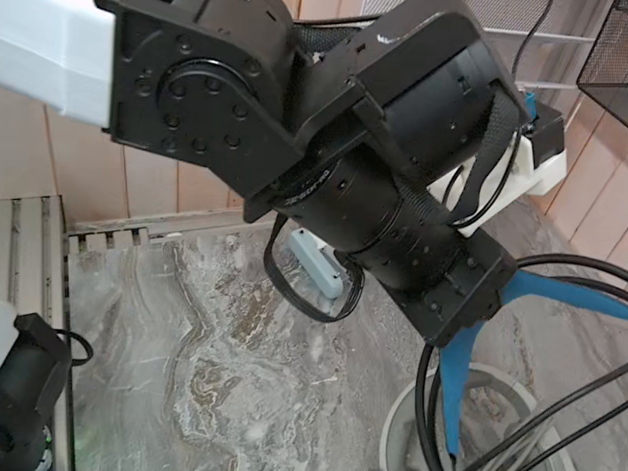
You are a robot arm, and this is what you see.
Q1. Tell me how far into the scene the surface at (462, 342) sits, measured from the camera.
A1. Approx. 13.5 inches

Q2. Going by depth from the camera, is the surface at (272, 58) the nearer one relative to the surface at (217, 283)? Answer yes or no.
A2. Yes

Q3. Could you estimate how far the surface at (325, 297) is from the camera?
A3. Approx. 25.8 inches

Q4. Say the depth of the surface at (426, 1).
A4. Approx. 8.4 inches

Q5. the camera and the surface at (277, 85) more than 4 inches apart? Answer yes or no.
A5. Yes

